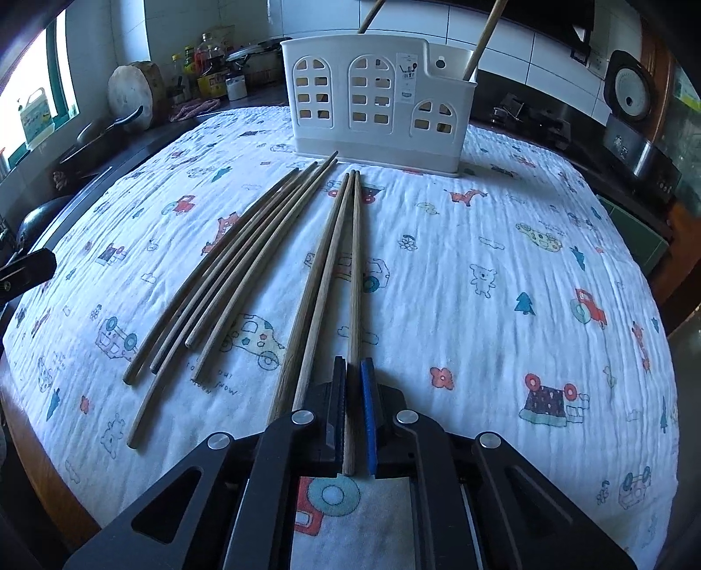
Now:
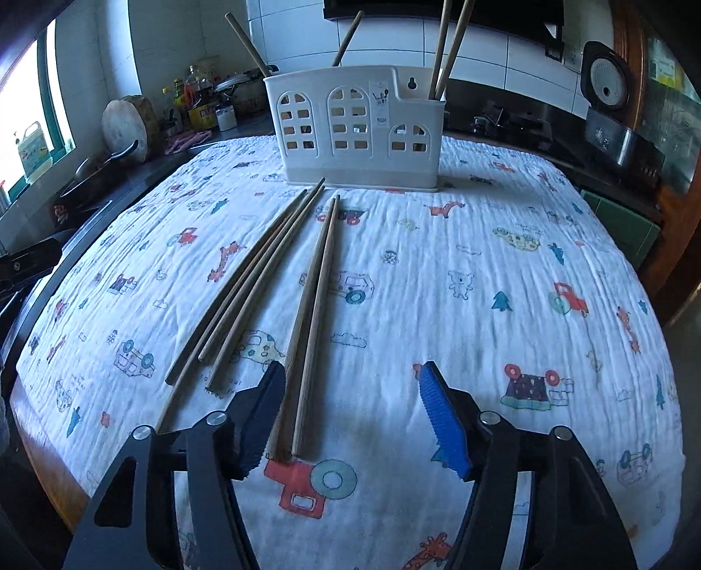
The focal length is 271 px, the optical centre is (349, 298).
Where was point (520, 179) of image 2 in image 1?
[541, 176]
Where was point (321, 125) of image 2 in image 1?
[339, 95]
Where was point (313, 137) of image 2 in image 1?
[329, 106]
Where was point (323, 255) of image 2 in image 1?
[333, 234]
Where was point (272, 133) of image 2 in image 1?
[284, 103]
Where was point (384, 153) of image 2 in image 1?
[405, 130]
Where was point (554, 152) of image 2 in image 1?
[572, 154]
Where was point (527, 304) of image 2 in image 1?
[549, 309]
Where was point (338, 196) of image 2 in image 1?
[352, 171]
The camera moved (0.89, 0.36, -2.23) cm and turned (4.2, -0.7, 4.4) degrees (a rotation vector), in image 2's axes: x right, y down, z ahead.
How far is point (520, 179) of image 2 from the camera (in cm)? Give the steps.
In image 1: (541, 176)
Lens distortion: too large to triangulate
Depth by eye ≈ 31.3 cm
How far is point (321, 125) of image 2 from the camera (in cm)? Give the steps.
In image 1: (339, 95)
Lens distortion: too large to triangulate
Depth by eye ≈ 24.5 cm
